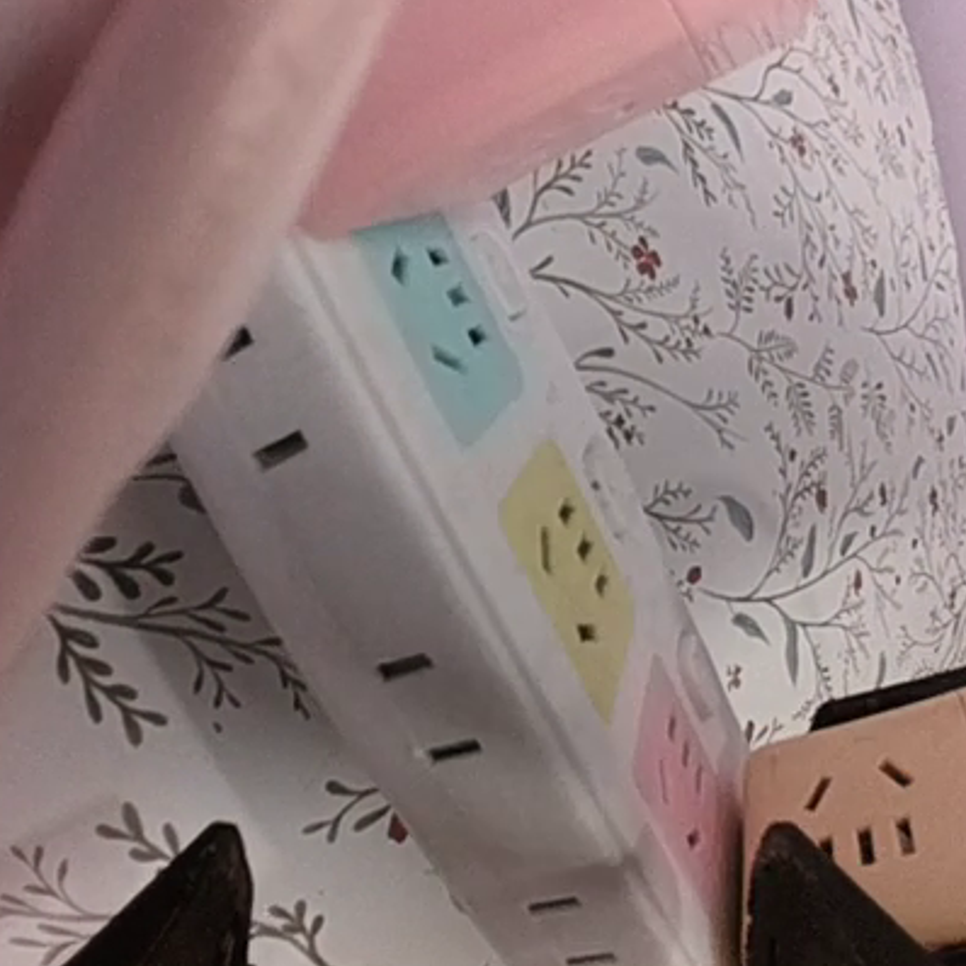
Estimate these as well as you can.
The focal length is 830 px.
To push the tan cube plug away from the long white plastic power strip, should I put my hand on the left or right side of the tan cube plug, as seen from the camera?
left

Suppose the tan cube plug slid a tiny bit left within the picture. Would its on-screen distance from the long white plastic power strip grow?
no

